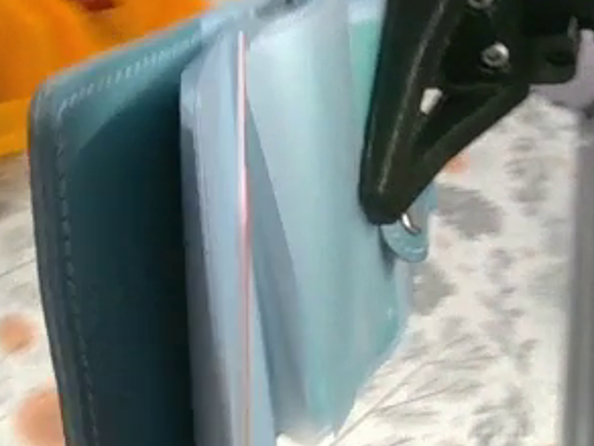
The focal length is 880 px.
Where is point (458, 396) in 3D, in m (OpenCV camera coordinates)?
(0.095, 0.103, 0.534)

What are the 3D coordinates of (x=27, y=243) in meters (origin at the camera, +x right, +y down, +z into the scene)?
(-0.154, 0.011, 0.493)

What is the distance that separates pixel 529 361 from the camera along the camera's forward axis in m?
0.57

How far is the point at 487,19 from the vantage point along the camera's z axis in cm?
23.7

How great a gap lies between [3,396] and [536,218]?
16.70 inches

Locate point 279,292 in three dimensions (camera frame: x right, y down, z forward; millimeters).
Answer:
(-4, 14, 178)

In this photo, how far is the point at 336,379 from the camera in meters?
0.21

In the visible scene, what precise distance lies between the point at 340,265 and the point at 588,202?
0.56 metres

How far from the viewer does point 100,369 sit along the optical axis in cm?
12.3

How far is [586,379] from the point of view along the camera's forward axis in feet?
1.91

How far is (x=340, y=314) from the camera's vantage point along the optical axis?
20.6 centimetres

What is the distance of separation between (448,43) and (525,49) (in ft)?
0.09

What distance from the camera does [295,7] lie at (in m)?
0.19

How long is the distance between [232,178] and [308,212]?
0.190 ft

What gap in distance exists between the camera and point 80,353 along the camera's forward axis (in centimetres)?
12.1

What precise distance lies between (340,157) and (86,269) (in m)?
0.09

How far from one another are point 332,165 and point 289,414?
0.181ft

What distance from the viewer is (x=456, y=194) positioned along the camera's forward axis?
2.194ft
